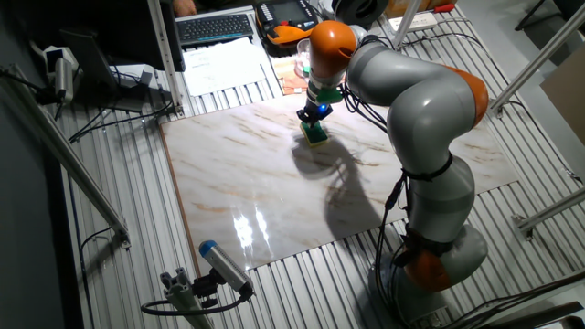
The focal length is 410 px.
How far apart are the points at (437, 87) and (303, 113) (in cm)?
60.7
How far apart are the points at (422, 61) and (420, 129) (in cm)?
20.4
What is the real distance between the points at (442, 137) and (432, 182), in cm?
10.8
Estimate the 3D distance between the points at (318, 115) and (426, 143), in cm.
61.6
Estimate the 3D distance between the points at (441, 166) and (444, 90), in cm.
15.1
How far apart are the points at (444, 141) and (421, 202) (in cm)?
16.9
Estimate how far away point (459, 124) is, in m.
0.803
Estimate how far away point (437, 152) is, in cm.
81.9
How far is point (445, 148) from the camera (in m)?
0.827
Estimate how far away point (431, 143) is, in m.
0.804
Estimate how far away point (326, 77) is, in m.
1.165
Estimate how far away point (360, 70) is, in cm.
95.8
